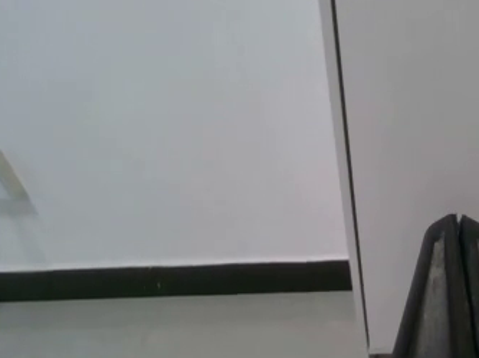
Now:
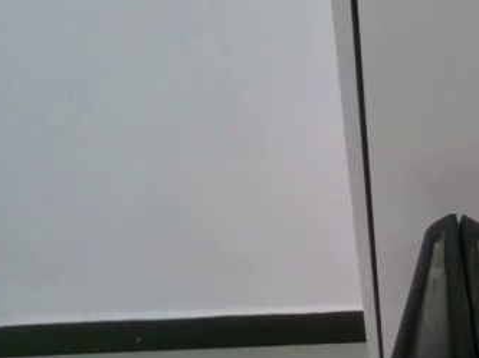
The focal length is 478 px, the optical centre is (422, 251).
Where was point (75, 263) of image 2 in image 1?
[107, 214]
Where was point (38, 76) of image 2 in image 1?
[87, 50]
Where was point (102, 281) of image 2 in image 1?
[130, 230]
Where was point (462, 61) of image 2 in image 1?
[403, 15]
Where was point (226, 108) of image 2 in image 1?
[238, 76]
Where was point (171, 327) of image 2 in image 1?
[187, 273]
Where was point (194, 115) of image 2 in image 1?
[212, 82]
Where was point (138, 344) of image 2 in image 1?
[158, 289]
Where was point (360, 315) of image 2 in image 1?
[350, 263]
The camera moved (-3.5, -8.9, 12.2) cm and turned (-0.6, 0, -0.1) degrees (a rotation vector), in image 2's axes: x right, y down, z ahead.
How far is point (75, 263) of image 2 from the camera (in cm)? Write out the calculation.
Same point in image 1: (107, 214)
Lens distortion: small
Without the rotation = (107, 214) rotated by (0.6, 0, 0.1) degrees = (107, 208)
Shift in y = 208 - 263 = -55 px
Pixels from centre = 208 - 251 = -43 px
Depth = (focal length · move down - pixels from centre · move ahead) / shift = (478 · (-8.9) - (-43) · 12.2) / (-55) = (-4254.2 - (-524.6)) / (-55) = -3729.6 / (-55) = 67.8 cm
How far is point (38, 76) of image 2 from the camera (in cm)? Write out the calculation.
Same point in image 1: (87, 50)
Lens distortion: too large to triangulate
Depth ≈ 50.6 cm
